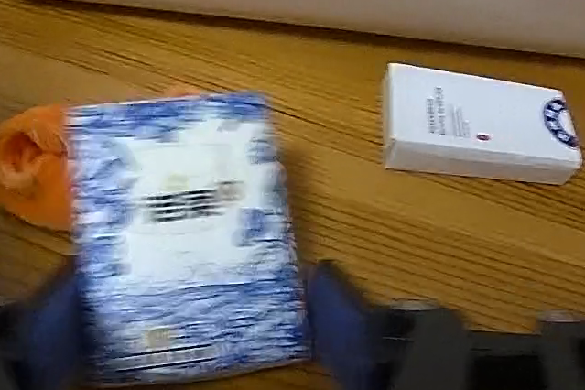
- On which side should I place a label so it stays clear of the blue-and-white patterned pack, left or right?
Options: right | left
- right
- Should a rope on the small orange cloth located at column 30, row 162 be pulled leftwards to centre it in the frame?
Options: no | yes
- no
